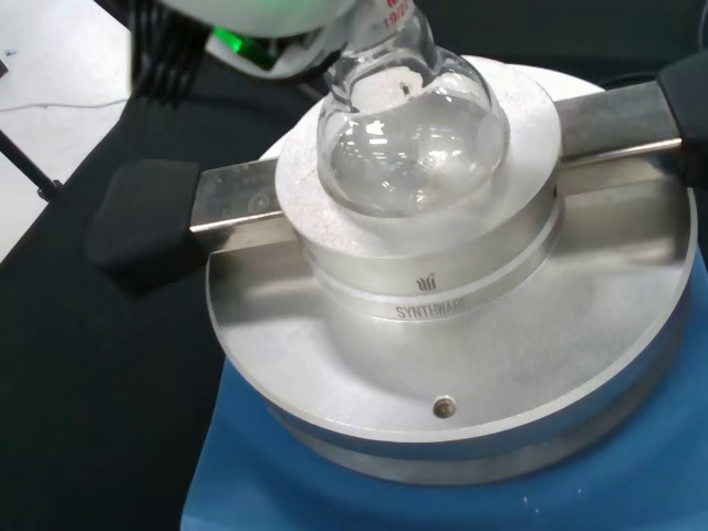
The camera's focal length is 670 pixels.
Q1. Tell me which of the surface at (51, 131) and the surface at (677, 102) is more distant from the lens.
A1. The surface at (51, 131).

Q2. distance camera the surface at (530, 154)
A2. 7.0 in.

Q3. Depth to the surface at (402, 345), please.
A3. 7.3 in.

